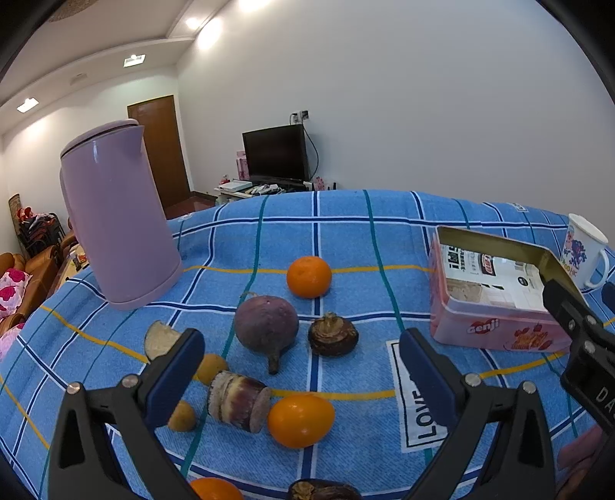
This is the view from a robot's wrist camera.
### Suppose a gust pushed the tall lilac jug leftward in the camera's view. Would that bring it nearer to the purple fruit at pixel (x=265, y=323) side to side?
no

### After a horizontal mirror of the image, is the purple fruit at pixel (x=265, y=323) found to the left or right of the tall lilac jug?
left

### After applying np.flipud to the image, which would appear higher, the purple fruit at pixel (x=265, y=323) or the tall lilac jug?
the purple fruit

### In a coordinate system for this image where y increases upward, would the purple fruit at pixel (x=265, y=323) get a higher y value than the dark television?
no

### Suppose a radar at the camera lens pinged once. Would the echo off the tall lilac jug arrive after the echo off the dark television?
no

